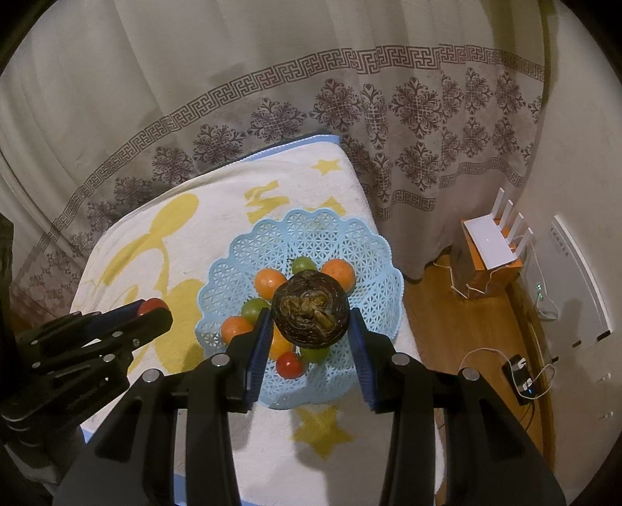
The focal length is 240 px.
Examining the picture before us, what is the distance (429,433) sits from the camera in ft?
0.14

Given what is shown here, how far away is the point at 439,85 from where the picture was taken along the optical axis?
33.5 cm

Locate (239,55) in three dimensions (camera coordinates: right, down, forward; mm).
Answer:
(-143, -413, 350)

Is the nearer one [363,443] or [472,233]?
[363,443]

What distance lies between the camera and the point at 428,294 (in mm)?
919

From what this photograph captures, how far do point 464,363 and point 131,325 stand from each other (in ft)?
3.27

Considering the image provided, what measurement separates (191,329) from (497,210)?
1.00m

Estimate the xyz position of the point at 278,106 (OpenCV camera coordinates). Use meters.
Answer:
(-0.069, -0.336, 0.462)

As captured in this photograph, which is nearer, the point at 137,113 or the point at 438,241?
the point at 137,113

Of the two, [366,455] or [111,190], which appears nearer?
[366,455]

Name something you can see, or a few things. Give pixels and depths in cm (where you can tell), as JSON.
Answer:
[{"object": "dark brown round fruit", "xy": [310, 314], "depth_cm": 10.6}, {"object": "white appliance", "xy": [575, 280]}, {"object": "orange box", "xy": [485, 283], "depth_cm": 71.1}, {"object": "patterned curtain", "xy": [350, 117], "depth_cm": 50.2}, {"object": "light blue lattice basket", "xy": [373, 272], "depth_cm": 24.0}]

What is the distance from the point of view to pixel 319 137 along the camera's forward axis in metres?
0.49

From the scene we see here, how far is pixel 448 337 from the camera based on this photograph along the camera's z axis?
0.79 m

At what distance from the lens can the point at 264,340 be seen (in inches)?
3.82

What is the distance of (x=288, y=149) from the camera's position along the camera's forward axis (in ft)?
1.59

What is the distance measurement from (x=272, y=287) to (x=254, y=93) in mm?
435

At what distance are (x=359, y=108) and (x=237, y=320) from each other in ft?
1.66

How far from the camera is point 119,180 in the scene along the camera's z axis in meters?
0.51
